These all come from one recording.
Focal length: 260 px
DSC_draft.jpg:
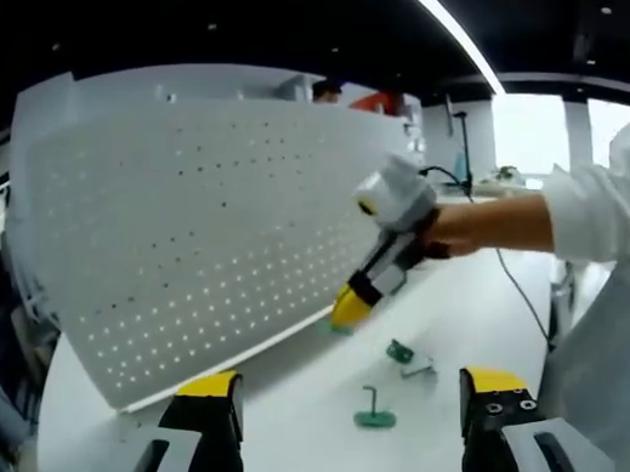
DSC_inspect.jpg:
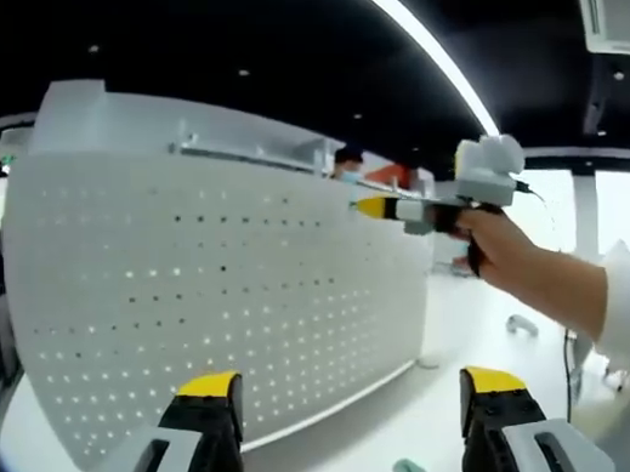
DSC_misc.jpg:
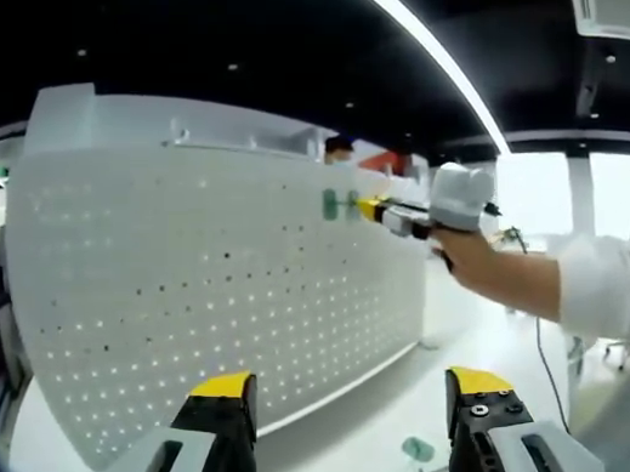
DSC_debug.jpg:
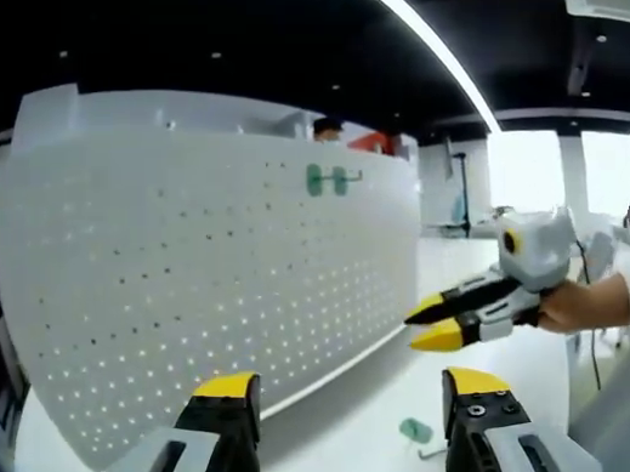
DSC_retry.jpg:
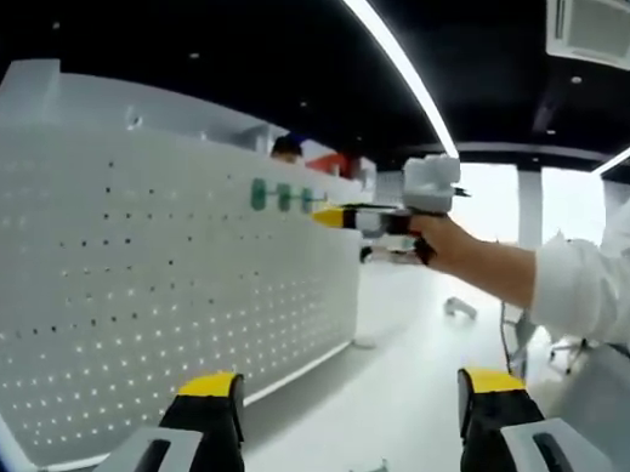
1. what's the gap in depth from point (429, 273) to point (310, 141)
254.0 centimeters
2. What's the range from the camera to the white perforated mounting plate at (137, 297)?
22.3 centimeters
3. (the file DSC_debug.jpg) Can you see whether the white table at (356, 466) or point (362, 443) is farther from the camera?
point (362, 443)
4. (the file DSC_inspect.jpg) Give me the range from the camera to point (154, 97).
206.0 centimeters
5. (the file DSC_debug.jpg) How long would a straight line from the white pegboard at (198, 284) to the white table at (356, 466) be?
26.5 centimeters
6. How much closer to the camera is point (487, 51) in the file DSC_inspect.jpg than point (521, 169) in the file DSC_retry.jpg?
209.4 centimeters
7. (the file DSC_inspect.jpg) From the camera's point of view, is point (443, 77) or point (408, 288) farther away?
point (443, 77)
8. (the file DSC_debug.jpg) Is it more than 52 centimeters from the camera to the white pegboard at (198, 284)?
no
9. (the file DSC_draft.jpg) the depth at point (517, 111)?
345.4 centimeters
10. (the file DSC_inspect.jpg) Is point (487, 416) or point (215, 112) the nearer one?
point (487, 416)
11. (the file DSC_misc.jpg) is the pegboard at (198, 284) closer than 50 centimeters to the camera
yes
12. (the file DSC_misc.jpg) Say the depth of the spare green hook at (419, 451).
21.7 centimeters
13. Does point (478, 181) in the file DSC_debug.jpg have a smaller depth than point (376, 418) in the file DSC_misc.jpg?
no
